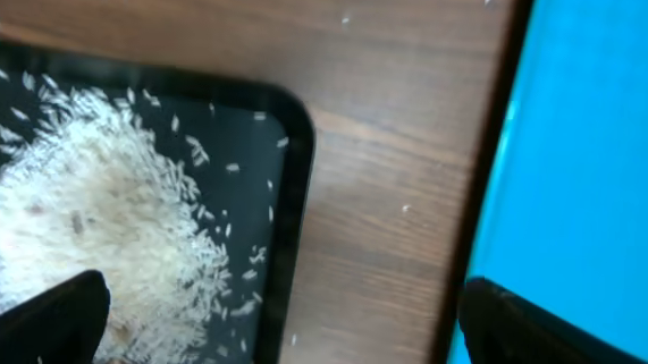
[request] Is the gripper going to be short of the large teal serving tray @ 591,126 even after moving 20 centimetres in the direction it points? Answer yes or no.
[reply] no
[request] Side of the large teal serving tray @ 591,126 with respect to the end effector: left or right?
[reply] right
